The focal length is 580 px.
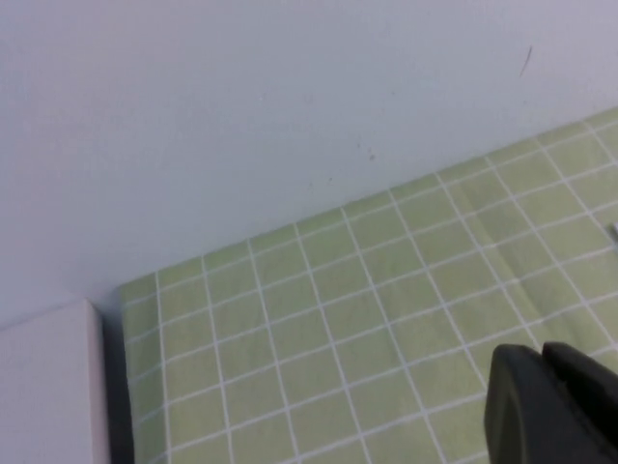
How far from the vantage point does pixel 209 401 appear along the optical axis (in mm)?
504

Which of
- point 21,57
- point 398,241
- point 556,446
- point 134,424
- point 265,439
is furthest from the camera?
point 398,241

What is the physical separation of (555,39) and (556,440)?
0.516 meters

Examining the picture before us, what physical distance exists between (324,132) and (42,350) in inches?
13.97

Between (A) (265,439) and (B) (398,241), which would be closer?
(A) (265,439)

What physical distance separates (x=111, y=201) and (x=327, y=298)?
0.217 meters

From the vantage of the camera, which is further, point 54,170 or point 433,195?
point 433,195

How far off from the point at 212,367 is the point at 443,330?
0.206 meters

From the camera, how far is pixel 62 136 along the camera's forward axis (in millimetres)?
472

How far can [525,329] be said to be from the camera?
1.543 ft

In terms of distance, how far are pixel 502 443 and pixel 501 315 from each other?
40.2 cm

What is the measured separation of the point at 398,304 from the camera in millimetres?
517

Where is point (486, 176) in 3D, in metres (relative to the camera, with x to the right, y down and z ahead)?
(0.180, -0.063, 0.584)

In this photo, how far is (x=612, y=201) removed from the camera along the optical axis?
0.525 metres

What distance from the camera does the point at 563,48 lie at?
0.525 metres

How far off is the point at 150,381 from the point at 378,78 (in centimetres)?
33.8

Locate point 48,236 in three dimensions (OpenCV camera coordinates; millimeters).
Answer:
(-239, -3, 546)

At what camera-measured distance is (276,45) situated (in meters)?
0.456

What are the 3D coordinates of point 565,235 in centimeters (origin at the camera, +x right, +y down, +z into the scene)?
(22.8, -0.3, 51.6)

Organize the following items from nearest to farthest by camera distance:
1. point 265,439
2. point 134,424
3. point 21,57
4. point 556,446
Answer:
point 556,446 < point 21,57 < point 265,439 < point 134,424

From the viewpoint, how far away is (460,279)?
20.33 inches

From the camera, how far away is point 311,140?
1.764 feet

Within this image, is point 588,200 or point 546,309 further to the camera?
point 588,200
